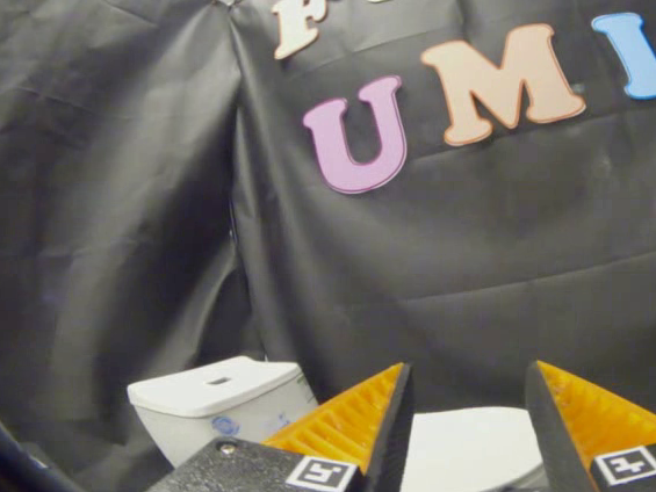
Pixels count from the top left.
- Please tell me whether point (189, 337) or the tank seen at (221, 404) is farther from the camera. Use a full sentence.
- Between point (189, 337) and the tank seen at (221, 404), the more distant from the lens is point (189, 337).
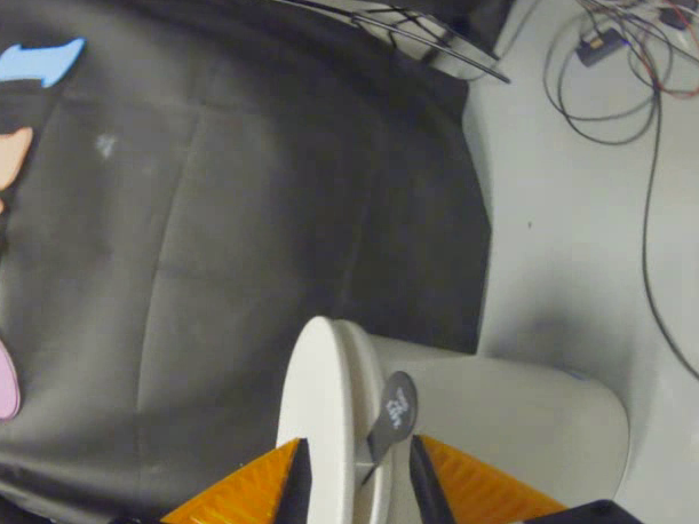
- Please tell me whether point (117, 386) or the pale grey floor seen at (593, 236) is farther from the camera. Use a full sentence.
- Between point (117, 386) and the pale grey floor seen at (593, 236), the more distant from the lens is point (117, 386).
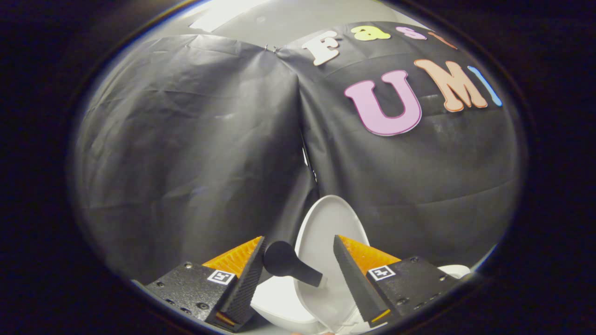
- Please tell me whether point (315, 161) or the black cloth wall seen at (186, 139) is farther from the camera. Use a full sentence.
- Between point (315, 161) and the black cloth wall seen at (186, 139), the more distant from the lens is point (315, 161).
